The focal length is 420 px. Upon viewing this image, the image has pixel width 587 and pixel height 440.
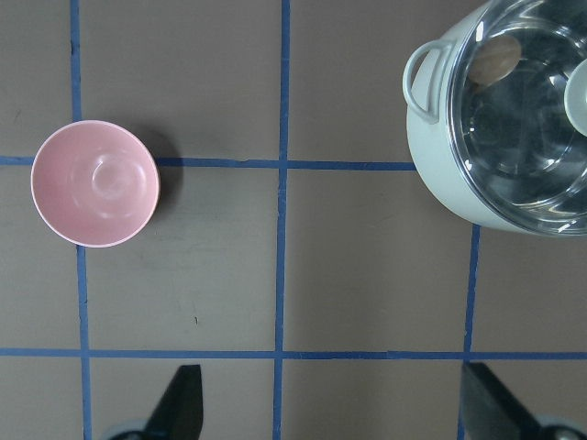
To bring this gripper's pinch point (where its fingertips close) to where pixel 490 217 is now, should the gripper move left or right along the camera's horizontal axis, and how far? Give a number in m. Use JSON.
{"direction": "right", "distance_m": 0.181}

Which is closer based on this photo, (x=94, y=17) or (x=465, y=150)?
(x=465, y=150)

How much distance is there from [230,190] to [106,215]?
0.15m

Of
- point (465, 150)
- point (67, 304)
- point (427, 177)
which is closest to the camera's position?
point (465, 150)

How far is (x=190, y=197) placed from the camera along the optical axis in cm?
50.8

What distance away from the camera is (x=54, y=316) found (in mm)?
521

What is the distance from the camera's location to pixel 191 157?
1.650ft

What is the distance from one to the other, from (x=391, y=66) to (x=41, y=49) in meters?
0.40

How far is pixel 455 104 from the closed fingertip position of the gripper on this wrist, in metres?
0.31

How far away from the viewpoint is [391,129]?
1.655 feet

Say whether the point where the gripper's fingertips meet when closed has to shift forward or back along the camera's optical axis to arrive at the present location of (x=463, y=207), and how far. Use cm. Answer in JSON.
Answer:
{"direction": "forward", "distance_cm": 29.6}

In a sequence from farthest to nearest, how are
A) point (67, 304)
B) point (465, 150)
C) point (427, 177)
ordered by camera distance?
point (67, 304), point (427, 177), point (465, 150)

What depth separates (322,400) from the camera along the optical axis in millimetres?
542

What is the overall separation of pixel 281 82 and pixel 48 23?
273 millimetres

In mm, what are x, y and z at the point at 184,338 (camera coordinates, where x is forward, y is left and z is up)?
(528, 140, -149)

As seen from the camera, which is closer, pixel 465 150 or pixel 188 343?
pixel 465 150

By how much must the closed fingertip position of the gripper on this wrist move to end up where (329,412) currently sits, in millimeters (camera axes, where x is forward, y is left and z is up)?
(384, -29, -190)

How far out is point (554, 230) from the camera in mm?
399

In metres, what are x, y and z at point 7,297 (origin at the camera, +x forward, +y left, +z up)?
(0.516, 0.354, -0.096)

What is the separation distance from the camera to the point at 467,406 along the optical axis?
14.1 centimetres

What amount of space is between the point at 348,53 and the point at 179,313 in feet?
1.23

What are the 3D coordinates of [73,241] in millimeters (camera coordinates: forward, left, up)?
(458, 242, -24)

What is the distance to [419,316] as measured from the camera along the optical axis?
1.746ft

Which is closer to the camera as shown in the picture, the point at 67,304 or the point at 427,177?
the point at 427,177

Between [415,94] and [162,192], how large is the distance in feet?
1.01

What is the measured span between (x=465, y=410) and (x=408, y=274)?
39.1cm

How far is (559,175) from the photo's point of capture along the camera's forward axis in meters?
0.47
